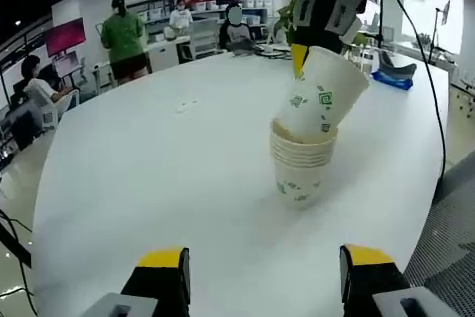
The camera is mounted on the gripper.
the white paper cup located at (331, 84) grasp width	58 mm
